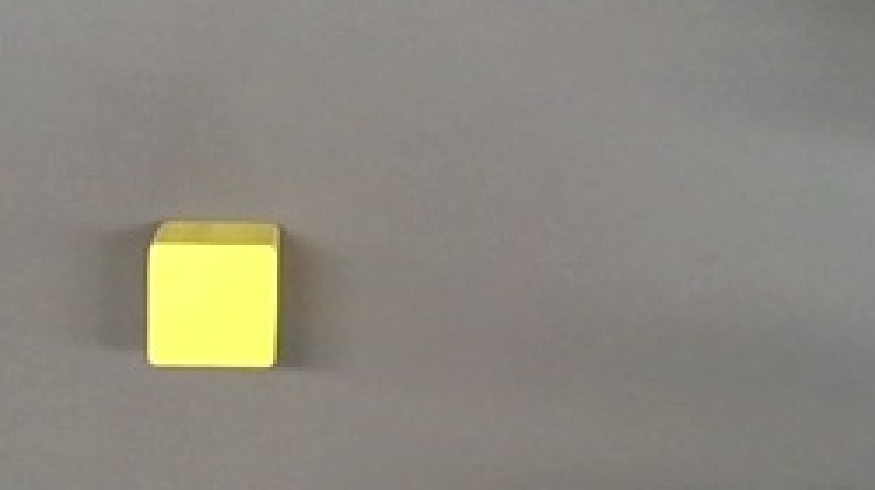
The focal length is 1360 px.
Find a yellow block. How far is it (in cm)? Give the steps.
Location: (208, 299)
Opposite edges: (145, 295), (281, 295)
Span in the image = 281 − 145 = 136 px
Real span ≈ 5.3 cm
Distance from the camera = focal length × real span / span in the image = 1360 × 5.3 / 136 = 53.0 cm
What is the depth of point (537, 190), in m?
0.567
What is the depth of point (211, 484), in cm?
58.7
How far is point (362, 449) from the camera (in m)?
0.585
